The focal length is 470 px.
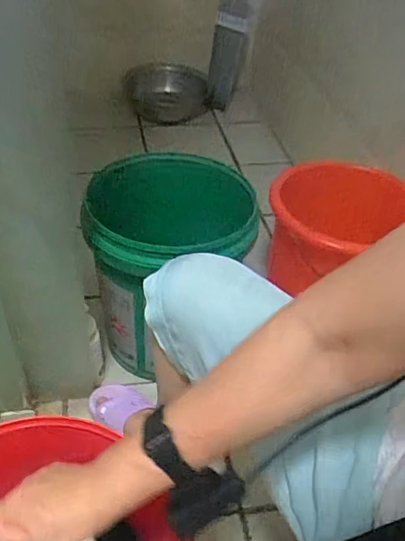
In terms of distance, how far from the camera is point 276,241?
1.11 m

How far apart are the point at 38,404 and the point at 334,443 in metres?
0.63

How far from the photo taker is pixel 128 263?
0.77 meters

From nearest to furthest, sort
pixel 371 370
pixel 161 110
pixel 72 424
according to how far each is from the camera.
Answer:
pixel 371 370, pixel 72 424, pixel 161 110

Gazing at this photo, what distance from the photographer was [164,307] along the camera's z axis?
505 millimetres

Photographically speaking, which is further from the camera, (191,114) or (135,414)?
(191,114)

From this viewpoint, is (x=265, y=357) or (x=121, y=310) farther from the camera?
(x=121, y=310)

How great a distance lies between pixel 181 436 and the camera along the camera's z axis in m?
0.35

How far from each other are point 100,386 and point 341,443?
1.965 feet

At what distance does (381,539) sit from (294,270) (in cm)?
72.1

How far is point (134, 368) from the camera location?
98.0cm

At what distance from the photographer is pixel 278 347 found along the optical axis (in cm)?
33.4

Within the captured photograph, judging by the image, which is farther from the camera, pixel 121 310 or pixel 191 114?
pixel 191 114

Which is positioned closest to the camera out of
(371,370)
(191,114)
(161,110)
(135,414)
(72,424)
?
(371,370)

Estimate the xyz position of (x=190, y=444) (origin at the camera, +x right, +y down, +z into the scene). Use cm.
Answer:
(-0.9, 13.5, 34.8)

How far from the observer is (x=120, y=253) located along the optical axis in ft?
2.49

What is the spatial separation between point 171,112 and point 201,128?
0.12 m

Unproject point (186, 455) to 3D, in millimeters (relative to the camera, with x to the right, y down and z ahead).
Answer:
(-13, 144, 349)

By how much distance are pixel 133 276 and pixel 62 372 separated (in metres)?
0.24

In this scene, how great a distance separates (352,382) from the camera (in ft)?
1.08

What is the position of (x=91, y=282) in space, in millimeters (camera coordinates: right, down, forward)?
(-270, 33, 1126)

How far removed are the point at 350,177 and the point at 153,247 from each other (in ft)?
1.82

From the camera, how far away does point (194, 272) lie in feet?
1.69
